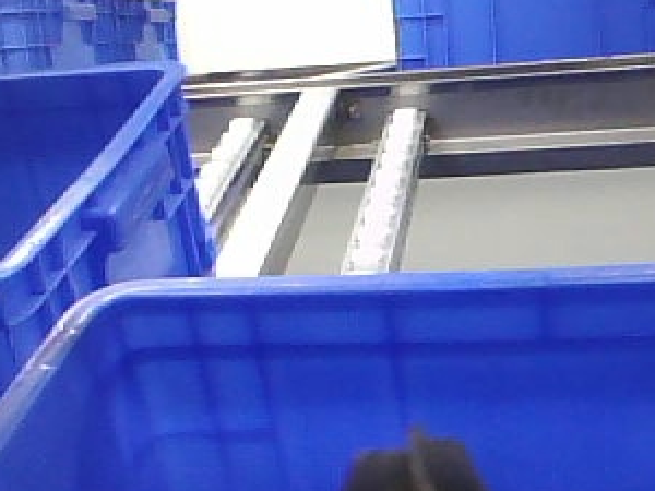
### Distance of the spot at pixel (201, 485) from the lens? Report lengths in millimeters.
approx. 533mm

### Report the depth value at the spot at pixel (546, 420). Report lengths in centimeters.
approx. 47.8cm

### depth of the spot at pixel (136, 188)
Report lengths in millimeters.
approx. 660mm

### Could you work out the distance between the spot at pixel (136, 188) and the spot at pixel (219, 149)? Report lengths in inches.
approx. 14.2in

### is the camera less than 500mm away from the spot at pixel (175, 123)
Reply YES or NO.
NO

